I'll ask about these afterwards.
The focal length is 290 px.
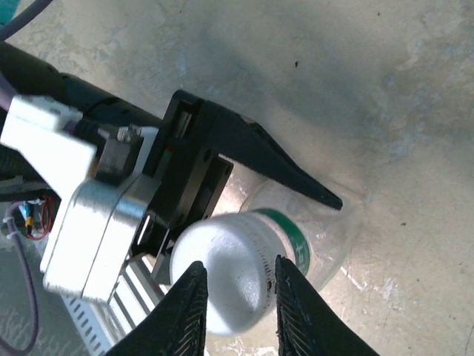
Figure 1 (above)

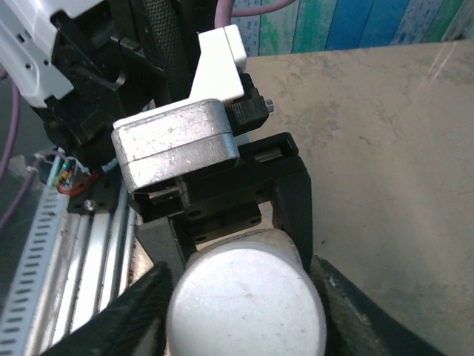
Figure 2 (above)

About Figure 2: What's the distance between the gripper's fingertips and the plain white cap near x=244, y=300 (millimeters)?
around 26 millimeters
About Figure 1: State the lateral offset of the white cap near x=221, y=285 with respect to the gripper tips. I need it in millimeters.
left: 6 millimeters
